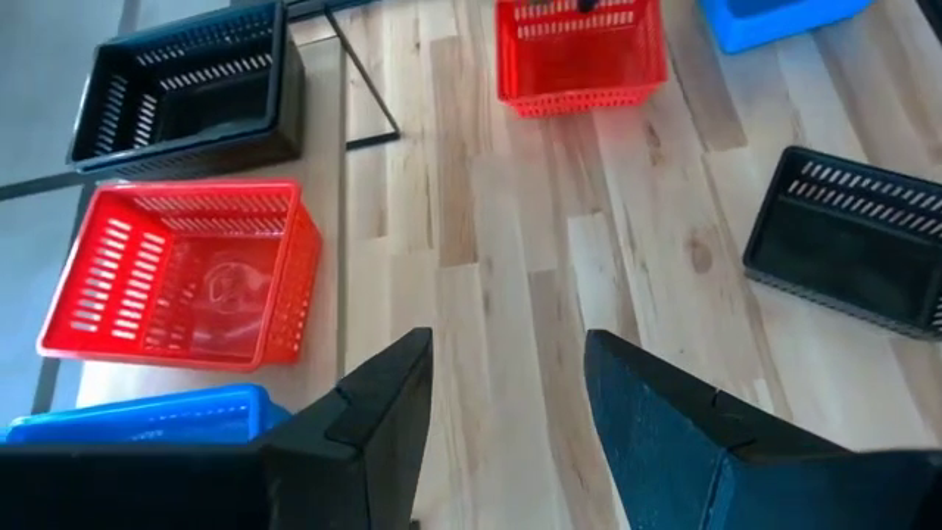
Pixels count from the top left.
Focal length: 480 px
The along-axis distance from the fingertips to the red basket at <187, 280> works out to 22.2 centimetres.
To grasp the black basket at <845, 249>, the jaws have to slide right.
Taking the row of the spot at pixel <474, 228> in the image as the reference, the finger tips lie below it.
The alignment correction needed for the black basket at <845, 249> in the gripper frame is 30.0 centimetres to the right and 6.4 centimetres down.
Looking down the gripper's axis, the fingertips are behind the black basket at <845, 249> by 28.2 centimetres.
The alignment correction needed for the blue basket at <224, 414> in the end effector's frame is 15.2 centimetres to the left and 11.3 centimetres down.
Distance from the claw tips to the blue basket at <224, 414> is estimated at 22.8 centimetres.
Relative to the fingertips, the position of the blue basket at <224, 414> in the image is lower.
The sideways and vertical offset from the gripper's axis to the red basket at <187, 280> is 21.8 centimetres to the left and 6.9 centimetres down.
